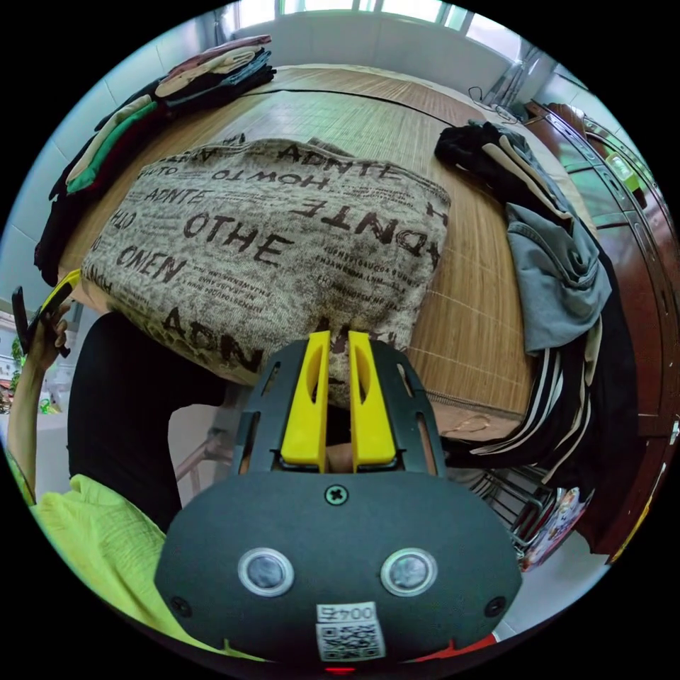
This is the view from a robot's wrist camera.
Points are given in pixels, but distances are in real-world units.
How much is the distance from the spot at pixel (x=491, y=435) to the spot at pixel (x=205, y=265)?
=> 51.1 cm
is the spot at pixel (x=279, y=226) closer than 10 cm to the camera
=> nope
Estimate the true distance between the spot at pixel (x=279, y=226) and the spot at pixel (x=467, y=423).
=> 37.8 cm
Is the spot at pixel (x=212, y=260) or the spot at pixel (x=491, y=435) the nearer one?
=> the spot at pixel (x=212, y=260)
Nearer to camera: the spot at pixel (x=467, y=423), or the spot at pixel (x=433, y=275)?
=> the spot at pixel (x=433, y=275)
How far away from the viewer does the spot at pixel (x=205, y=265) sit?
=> 19.3 cm
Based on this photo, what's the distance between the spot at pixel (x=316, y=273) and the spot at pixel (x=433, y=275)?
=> 13.6 cm
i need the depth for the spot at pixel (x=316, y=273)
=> 20.0 cm
